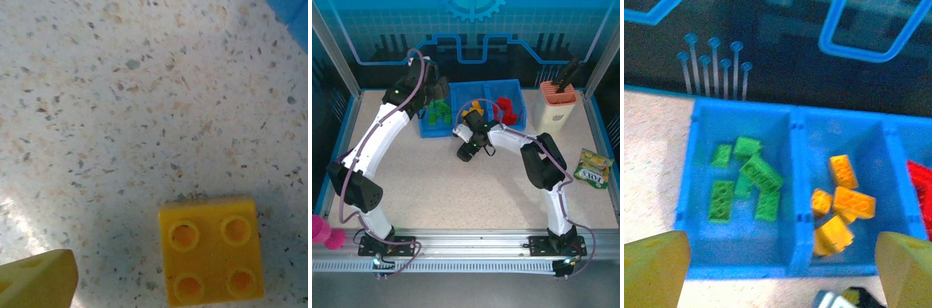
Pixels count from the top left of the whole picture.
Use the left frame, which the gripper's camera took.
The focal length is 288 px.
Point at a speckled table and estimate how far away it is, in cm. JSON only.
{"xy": [103, 88], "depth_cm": 11.1}
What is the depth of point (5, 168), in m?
0.11
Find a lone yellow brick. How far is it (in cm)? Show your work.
Position in the image: (211, 249)
Opposite edges: (162, 256), (260, 246)
Span in the image = √((260 - 162)² + (256 - 246)²) = 99 px
Actual span ≈ 3.1 cm
Depth = focal length × actual span / span in the image = 288 × 3.1 / 99 = 9.0 cm
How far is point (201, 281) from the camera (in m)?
0.09
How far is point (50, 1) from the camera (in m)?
0.11
